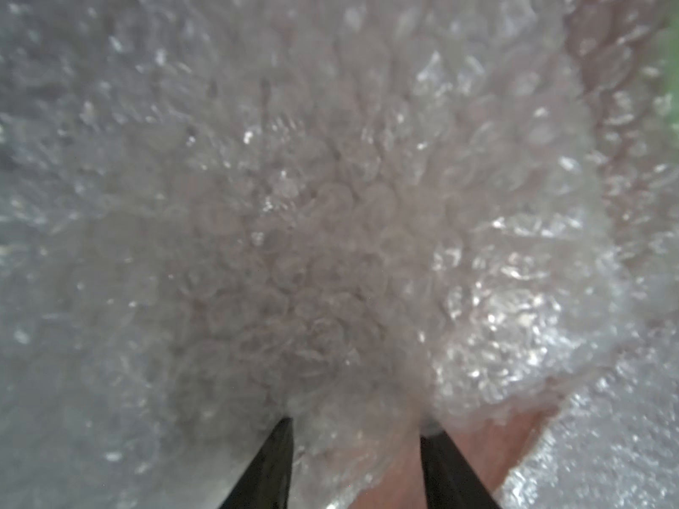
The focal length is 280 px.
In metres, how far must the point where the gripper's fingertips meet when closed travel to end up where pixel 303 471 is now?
0.03

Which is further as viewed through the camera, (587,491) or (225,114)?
(587,491)

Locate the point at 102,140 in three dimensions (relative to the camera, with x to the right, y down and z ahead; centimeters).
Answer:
(-5.6, -2.6, 7.3)

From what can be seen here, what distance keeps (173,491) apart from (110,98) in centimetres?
11.2

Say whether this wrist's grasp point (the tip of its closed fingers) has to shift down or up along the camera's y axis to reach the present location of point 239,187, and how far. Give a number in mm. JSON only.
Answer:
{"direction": "up", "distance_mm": 68}

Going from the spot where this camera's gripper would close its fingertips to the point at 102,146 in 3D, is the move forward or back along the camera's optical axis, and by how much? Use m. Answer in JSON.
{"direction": "back", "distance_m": 0.021}

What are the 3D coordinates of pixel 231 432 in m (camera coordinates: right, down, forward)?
(-0.035, 0.056, 0.097)

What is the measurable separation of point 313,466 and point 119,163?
104 mm

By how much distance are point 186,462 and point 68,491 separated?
32 mm

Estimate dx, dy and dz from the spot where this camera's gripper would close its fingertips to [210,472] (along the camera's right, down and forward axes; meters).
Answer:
(-0.051, 0.018, 0.005)

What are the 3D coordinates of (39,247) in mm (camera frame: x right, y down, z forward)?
(-75, -2, 78)

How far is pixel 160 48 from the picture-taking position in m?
0.07

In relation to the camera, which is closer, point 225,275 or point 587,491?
point 225,275

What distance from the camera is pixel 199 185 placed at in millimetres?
78

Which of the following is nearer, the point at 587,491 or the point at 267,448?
the point at 267,448

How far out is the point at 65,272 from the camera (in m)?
0.08

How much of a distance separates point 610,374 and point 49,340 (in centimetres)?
20.5

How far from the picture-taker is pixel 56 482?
0.299 ft

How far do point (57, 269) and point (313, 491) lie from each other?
4.00 inches

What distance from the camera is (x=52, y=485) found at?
0.09 meters

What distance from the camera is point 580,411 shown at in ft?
0.40

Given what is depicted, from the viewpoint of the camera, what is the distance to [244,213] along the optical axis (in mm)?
80

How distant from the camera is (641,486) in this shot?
5.65 inches

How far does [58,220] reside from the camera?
0.08 metres
